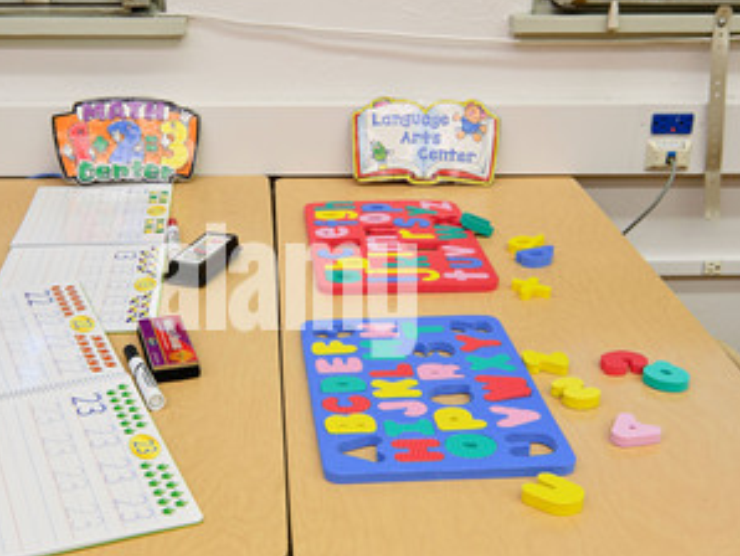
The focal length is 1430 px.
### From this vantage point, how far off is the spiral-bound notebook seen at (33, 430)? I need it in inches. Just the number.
71.5

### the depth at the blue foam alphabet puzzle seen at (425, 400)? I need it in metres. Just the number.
1.859

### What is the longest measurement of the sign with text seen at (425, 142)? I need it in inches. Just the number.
10.2

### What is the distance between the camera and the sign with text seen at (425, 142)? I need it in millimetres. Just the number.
2618

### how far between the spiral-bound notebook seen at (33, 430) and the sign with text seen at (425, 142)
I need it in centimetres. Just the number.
109.1

